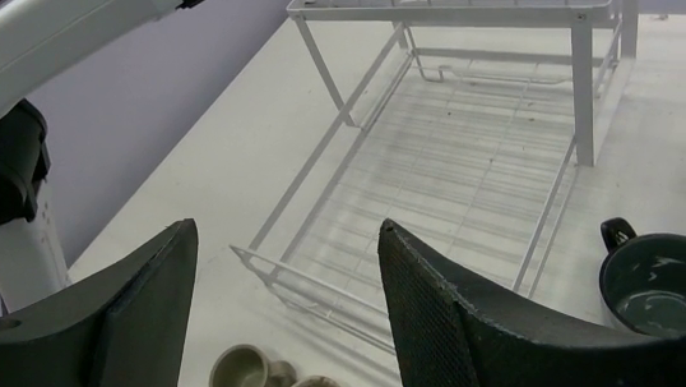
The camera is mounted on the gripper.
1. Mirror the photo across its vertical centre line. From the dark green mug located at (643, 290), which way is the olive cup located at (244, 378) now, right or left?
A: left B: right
B
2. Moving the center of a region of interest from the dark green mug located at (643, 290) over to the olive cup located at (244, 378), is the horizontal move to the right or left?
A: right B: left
B
